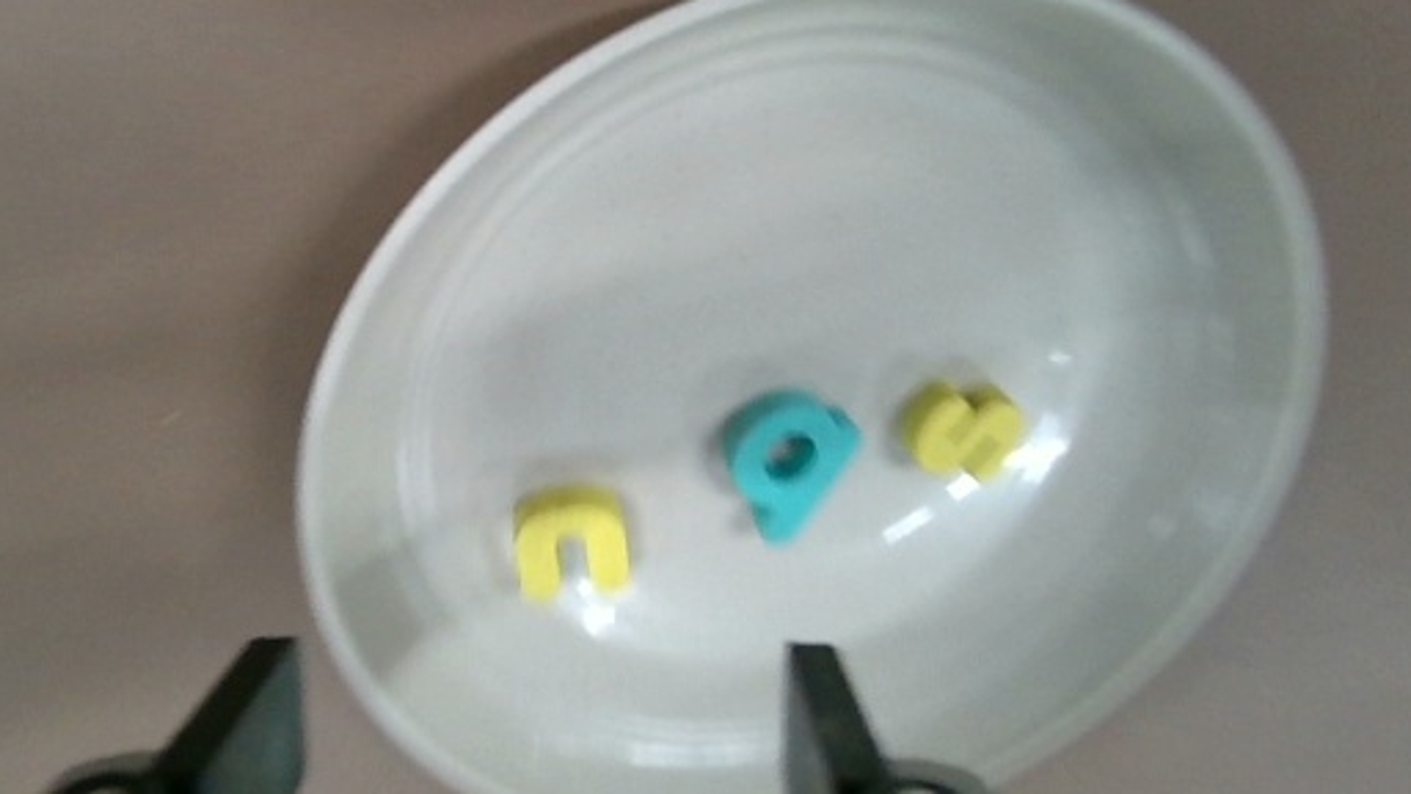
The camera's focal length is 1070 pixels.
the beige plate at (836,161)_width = 20 centimetres.
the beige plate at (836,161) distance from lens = 20 centimetres.
